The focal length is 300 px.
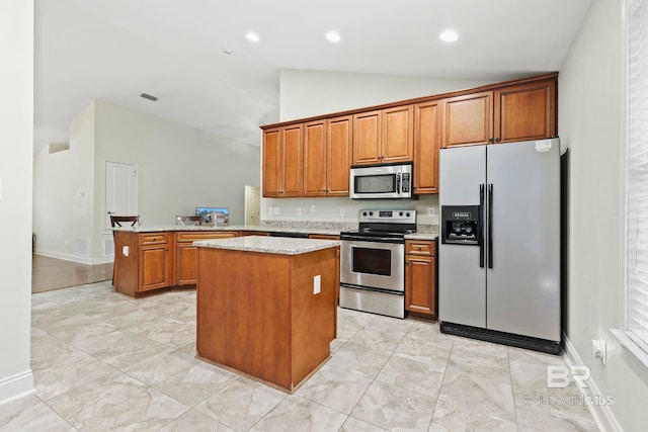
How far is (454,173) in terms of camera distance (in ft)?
9.43

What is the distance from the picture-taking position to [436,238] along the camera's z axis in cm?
314

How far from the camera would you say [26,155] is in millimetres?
1870

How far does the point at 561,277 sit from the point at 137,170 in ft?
25.6

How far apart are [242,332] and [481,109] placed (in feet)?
10.3

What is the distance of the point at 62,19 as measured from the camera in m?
4.07

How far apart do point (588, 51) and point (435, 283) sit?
2187mm

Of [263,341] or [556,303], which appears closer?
[263,341]

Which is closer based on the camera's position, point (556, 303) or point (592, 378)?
point (592, 378)

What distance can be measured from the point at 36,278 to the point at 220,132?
5.28 metres

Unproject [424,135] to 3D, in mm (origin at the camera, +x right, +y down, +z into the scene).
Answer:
(1163, -935, 3504)

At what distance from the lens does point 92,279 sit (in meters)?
4.98

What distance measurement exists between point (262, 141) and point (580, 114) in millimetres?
3827

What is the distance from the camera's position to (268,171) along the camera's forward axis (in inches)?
183

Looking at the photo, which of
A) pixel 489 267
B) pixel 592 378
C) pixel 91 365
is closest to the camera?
pixel 592 378

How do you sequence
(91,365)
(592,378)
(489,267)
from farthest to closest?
(489,267) > (91,365) > (592,378)

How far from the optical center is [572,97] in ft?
7.76

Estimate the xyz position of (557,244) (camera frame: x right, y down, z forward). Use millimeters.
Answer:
(1886, 229, 2453)

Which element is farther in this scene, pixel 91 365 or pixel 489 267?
pixel 489 267

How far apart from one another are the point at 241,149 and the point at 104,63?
470 cm

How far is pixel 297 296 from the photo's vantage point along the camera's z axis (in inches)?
76.5

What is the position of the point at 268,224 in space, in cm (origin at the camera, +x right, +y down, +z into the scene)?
(-91, 13, 500)

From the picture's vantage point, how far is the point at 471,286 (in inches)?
109
